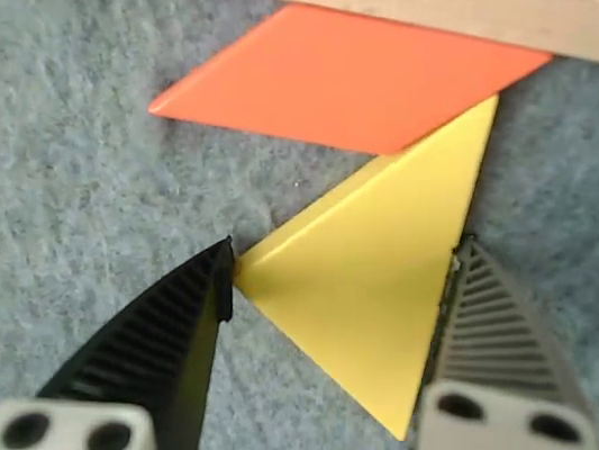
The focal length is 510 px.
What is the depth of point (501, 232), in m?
0.114
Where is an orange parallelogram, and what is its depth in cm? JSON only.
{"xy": [336, 79], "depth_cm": 9.3}
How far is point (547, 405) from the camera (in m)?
0.071
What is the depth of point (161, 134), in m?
0.110
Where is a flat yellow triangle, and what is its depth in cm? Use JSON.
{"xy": [370, 282], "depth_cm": 11.4}
